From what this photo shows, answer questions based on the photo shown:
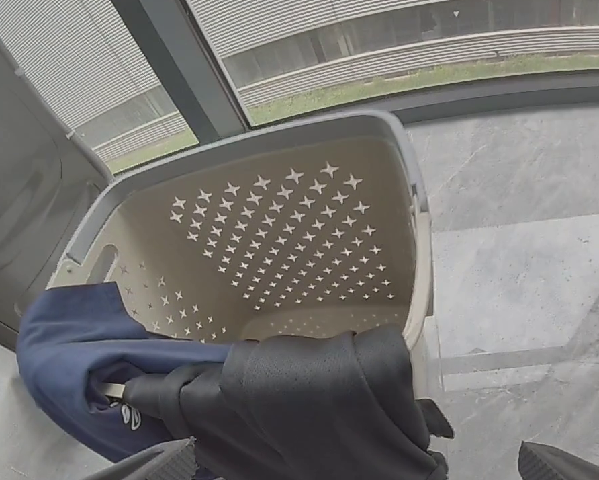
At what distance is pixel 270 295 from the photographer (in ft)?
1.97

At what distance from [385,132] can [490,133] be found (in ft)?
2.06

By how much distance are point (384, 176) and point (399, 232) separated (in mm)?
81

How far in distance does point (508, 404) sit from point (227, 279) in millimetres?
470

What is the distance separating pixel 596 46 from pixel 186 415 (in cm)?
118.6

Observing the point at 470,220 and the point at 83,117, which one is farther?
the point at 83,117

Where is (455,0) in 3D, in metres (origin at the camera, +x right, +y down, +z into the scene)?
(0.359, -0.595, 0.707)

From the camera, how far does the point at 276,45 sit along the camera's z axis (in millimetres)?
872

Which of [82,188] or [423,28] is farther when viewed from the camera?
[423,28]

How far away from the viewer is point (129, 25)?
2.264 feet

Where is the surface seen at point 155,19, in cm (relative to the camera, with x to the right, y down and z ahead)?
(-33.1, -49.4, 69.6)

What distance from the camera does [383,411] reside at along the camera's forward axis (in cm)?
15.6

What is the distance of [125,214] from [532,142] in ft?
2.74

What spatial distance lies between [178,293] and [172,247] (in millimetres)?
73

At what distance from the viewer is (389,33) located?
0.80 m

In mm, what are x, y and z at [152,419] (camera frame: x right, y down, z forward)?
(-135, 156, 279)

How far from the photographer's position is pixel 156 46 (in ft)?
2.40

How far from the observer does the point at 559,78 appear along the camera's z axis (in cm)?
75.2

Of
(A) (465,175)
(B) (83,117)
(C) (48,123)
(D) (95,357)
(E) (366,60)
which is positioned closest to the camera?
(D) (95,357)

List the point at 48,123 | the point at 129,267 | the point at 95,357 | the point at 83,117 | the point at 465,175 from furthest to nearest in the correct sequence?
the point at 83,117 → the point at 465,175 → the point at 48,123 → the point at 129,267 → the point at 95,357

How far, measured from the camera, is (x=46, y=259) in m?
0.56

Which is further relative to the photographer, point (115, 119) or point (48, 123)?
point (115, 119)

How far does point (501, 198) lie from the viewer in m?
0.63
